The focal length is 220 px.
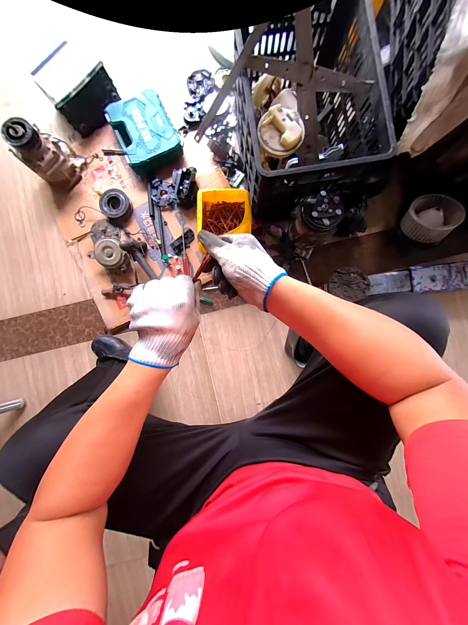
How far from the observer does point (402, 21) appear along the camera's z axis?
0.57 meters

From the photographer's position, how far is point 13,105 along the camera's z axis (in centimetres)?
88.7

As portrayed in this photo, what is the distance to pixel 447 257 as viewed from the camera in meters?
0.84

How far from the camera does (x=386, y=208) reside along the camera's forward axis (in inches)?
31.39

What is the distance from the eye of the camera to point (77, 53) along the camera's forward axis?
767 millimetres

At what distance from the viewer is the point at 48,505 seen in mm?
232

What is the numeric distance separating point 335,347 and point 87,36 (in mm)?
1324

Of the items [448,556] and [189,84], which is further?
[189,84]

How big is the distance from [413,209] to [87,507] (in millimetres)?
1041

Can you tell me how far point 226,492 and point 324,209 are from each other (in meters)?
0.69

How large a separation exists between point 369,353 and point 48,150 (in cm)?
108.3

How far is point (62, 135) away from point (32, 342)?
0.81m

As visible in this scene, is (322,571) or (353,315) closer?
(322,571)

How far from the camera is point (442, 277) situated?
697 millimetres

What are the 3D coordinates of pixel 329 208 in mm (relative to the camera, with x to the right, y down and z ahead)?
(269, -292, 607)

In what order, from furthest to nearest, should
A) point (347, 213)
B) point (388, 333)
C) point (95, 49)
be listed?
point (95, 49)
point (347, 213)
point (388, 333)

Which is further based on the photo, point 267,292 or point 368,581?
point 267,292

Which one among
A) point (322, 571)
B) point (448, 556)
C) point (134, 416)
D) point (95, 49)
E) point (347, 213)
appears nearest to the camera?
point (448, 556)

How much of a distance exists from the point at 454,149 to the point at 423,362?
67.4cm

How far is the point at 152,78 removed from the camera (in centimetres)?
82.2

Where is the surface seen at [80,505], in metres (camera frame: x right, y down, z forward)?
(-0.175, 0.219, 0.245)

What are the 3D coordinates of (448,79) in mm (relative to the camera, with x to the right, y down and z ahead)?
(427, -464, 430)

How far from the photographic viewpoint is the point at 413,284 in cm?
70.2
